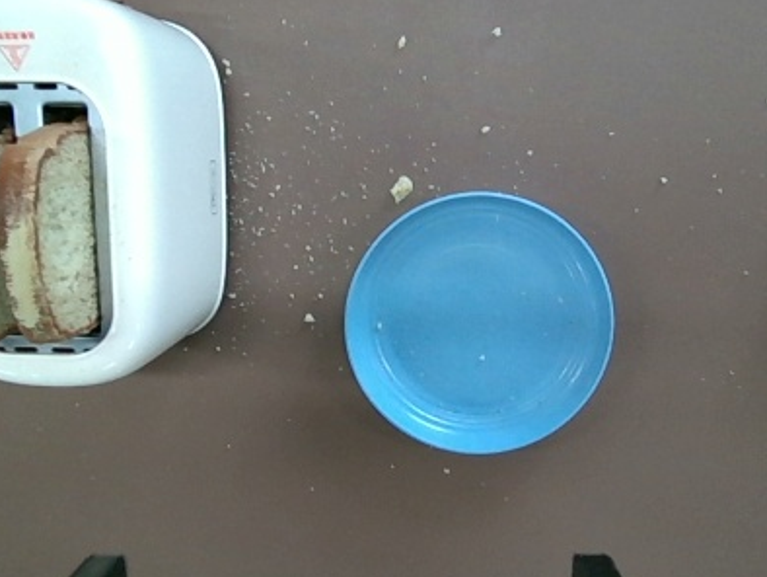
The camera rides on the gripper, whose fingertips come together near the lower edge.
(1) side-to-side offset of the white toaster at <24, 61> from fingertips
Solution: Estimate: 18.9 cm left.
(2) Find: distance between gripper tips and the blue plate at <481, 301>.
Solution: Around 41.4 cm to the blue plate at <481, 301>.
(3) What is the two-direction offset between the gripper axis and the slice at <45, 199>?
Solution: Go 15.8 cm left and 8.5 cm up.
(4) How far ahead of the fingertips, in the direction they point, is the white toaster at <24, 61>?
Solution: About 24.8 cm, forward only.
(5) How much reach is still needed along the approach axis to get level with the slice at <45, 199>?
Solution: Estimated 20.0 cm.
